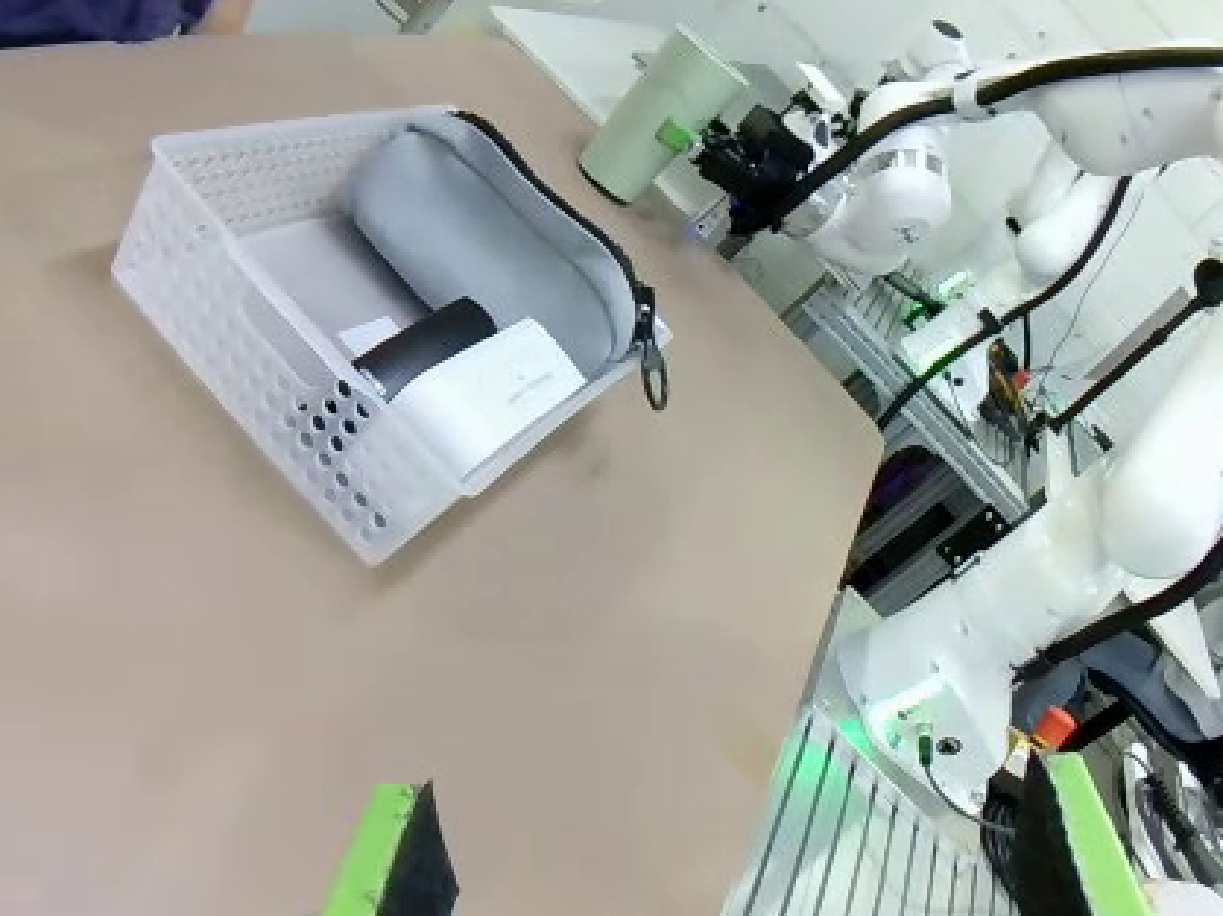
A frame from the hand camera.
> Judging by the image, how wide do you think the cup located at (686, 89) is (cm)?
About 7.6 centimetres
